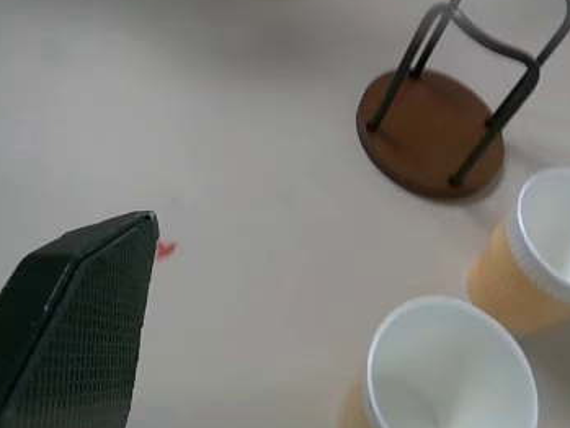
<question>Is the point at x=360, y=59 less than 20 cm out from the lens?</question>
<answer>No</answer>
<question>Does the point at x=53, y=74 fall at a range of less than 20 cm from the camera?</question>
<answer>No</answer>
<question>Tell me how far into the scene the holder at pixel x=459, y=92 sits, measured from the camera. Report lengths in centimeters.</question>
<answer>45.5</answer>
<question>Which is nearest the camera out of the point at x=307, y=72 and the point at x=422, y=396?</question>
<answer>point at x=422, y=396</answer>
